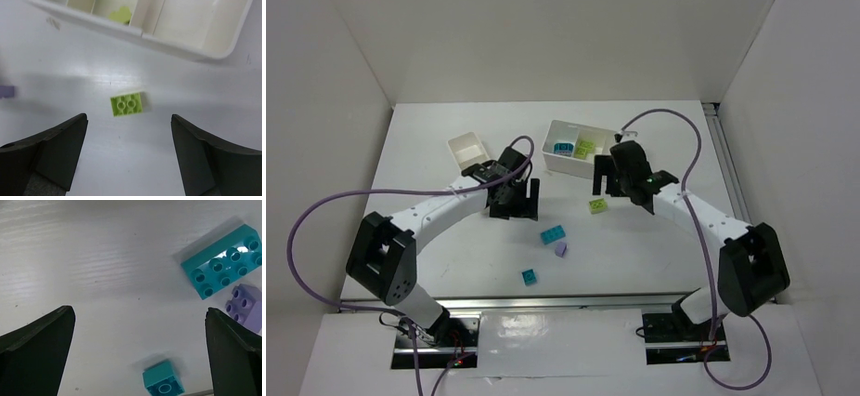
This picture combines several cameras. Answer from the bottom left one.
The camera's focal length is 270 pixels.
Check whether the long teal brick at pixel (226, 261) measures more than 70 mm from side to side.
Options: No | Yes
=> No
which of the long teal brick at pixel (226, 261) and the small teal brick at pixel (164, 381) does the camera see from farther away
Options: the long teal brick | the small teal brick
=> the small teal brick
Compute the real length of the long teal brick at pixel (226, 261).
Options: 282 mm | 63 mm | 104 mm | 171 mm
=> 63 mm
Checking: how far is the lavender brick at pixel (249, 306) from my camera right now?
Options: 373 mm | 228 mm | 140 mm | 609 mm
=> 228 mm
